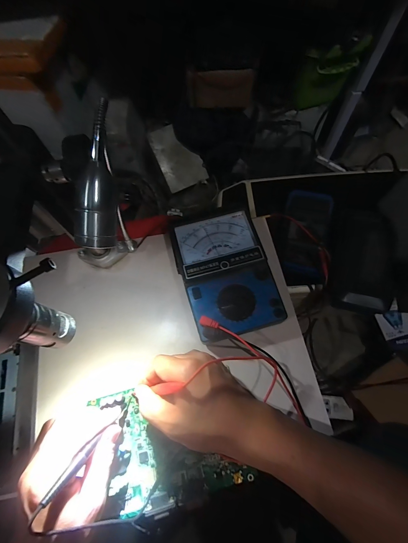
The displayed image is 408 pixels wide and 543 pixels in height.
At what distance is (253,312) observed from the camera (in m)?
0.32

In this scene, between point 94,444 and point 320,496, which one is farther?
point 94,444

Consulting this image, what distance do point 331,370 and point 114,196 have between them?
2.552ft

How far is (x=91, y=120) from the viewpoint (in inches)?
28.72

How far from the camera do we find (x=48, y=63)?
53.2 cm

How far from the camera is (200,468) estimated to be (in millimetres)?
282

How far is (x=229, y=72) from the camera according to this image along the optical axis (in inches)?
28.20

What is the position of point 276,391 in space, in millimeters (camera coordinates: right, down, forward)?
(88, 144, 315)

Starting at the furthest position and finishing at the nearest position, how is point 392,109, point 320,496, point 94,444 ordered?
1. point 392,109
2. point 94,444
3. point 320,496

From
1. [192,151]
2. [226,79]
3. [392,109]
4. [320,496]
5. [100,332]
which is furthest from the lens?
[392,109]

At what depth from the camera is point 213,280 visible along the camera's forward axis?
0.33 metres

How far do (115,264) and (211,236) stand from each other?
0.15m

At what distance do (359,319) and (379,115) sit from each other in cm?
93.0

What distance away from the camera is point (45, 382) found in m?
0.34

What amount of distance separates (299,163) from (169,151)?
16.29 inches

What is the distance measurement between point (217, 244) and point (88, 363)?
236 millimetres

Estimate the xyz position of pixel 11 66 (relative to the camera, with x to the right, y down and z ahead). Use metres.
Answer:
(-0.355, -0.377, 0.481)

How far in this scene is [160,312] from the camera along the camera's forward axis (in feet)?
1.20

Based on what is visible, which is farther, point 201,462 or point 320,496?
point 201,462

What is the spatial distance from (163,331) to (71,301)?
0.452ft

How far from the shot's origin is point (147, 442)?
0.971 ft

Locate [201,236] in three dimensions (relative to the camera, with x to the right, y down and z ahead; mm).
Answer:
(-3, -49, 360)

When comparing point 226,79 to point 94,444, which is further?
point 226,79
